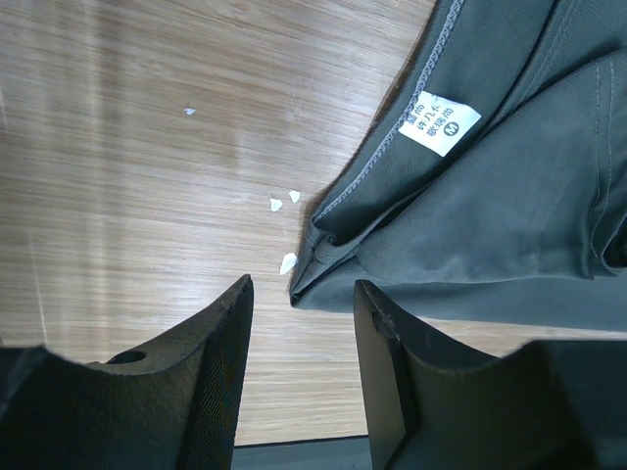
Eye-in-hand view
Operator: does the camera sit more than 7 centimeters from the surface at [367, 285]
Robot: yep
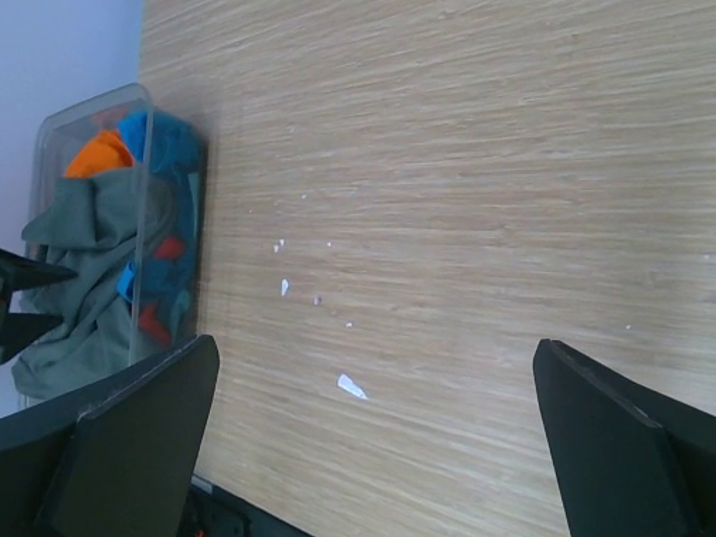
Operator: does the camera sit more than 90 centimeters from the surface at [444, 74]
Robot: nope
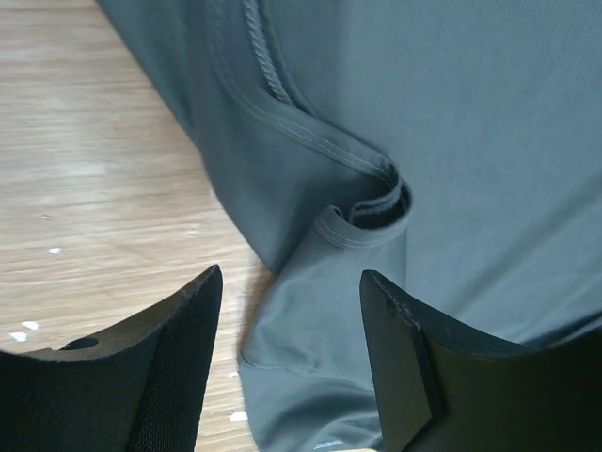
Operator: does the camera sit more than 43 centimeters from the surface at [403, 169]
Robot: nope
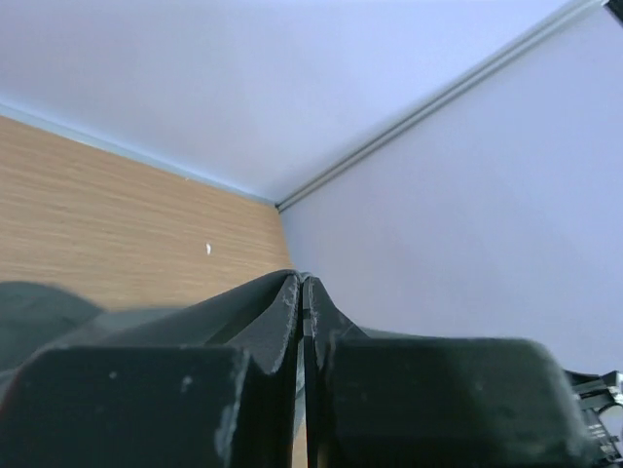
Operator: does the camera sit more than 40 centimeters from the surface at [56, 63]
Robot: yep
